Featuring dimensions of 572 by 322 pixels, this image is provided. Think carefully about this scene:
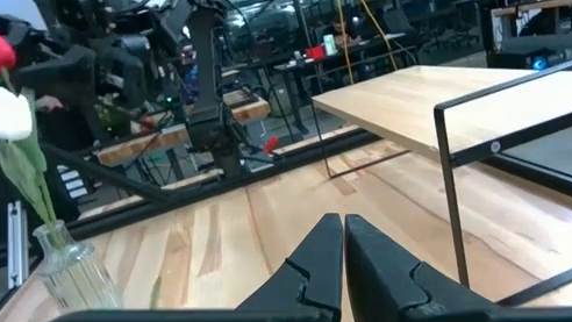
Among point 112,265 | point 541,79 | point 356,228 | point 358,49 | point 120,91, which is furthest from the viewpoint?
point 358,49

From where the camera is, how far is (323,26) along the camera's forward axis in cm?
441.6

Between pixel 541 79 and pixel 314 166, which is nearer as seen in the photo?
pixel 541 79

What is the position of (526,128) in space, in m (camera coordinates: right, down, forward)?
(0.169, -0.023, 0.253)

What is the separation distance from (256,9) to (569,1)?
3041 millimetres

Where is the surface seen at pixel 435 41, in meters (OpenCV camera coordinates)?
(1.826, -1.461, 4.505)

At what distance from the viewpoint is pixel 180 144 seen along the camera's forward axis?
166.4 cm

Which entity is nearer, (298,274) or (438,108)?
(298,274)

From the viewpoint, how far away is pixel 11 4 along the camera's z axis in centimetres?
337.3

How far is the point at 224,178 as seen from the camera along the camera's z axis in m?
0.759

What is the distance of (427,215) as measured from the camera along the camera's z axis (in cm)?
45.5

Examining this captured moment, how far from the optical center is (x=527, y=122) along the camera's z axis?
25.9 cm

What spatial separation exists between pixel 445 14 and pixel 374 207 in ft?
15.348

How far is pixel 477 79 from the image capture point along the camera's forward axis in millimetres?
423

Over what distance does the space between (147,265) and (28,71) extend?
11.45 inches

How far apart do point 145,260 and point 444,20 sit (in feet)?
15.727

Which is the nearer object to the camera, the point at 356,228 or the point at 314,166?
the point at 356,228

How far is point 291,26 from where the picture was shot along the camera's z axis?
14.536ft

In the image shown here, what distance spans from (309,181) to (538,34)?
349.2 cm

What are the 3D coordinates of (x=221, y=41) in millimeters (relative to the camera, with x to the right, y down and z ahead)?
(-129, -242, 781)

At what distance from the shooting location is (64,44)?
44.7 cm

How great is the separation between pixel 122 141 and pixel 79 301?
1.433 metres

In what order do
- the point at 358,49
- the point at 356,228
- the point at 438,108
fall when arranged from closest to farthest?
the point at 356,228 → the point at 438,108 → the point at 358,49
